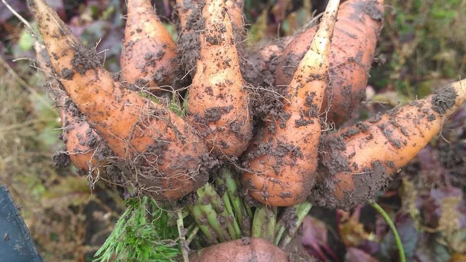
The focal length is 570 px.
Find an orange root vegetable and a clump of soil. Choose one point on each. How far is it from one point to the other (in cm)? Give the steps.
Orange root vegetable: pixel (70, 124), depth ≈ 43.9 cm
Clump of soil: pixel (443, 99), depth ≈ 40.3 cm
Gap in the image plane ≈ 27.3 cm
Depth gap = 43.9 - 40.3 = 3.6 cm
Total distance = sqrt(gap in the image plane^2 + depth gap^2) = sqrt(27.3^2 + 3.6^2) = 27.5 cm
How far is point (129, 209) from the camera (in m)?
0.402
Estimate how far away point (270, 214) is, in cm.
41.7
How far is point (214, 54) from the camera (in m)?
0.385
